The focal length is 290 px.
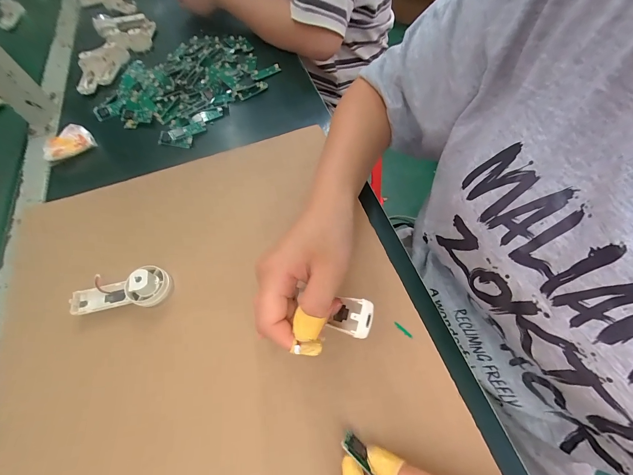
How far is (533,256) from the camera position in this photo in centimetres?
18.5

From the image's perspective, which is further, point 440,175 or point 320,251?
point 440,175

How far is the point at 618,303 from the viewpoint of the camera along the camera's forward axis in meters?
0.147

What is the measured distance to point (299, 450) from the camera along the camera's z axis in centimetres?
22.7

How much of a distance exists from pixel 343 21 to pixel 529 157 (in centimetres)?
43.5

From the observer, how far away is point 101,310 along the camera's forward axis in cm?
28.6

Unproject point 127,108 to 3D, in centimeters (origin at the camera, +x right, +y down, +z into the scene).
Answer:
(-29.1, -19.9, 43.9)

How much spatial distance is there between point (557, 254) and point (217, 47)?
0.593 meters

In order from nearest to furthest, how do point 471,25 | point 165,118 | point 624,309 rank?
1. point 624,309
2. point 471,25
3. point 165,118

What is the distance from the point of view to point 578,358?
17.4cm

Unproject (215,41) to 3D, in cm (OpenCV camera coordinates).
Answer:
(-18.6, -36.0, 52.4)

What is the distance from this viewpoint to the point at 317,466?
0.727 ft

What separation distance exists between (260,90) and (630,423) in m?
0.524

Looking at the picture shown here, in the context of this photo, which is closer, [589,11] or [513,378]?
[589,11]

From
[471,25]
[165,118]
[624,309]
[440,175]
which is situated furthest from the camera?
[165,118]

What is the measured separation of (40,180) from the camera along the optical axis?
1.300 ft

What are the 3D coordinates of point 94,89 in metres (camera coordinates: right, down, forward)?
(-0.371, -0.248, 0.477)

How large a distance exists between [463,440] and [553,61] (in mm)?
267

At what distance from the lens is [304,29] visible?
0.458 m

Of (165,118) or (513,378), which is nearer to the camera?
(513,378)

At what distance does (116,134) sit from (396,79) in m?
0.404

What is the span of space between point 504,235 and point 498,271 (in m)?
0.030

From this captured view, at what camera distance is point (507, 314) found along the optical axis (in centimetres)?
21.7
